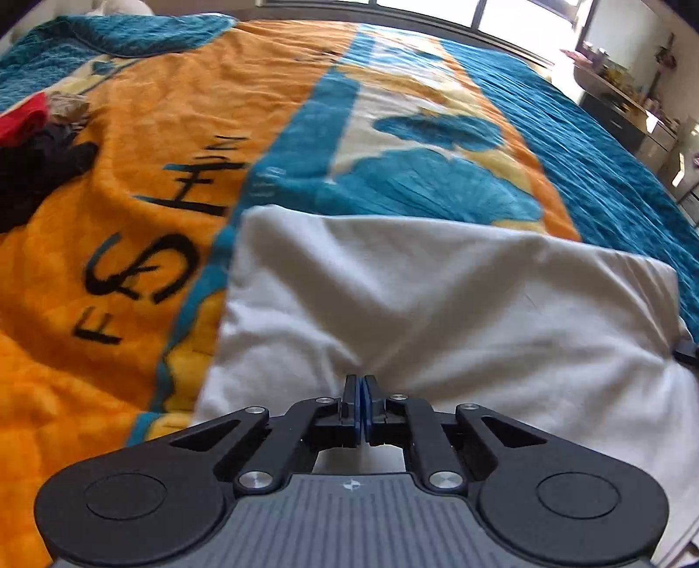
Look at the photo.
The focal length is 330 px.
[request] I want the one farther from the camera, the spot at column 344, row 103 or the spot at column 207, row 310.
[reply] spot at column 344, row 103
[request] Does the spot at column 360, row 99 fall at a range of less than 50 centimetres from the camera?
[reply] yes
[request] Find the depth of the spot at column 495, row 341. Use centimetres.
[reply] 17.0
[request] Of the spot at column 386, row 271 and the spot at column 520, row 236, is the latter farther from the camera?
[reply] yes
[request] How far is the spot at column 360, row 99 from the spot at column 520, row 236? Use centimetres.
[reply] 28.0
[request] Please report the distance between the lens and the spot at column 229, row 155. Use centimetres.
[reply] 25.3
[request] Could you work out the distance between the spot at column 386, row 271 and the spot at column 229, row 155? Use centimetres.
[reply] 18.5
[request] Can you estimate how far the spot at column 207, row 310 is from the spot at column 495, row 341? Use centimetres.
[reply] 16.1
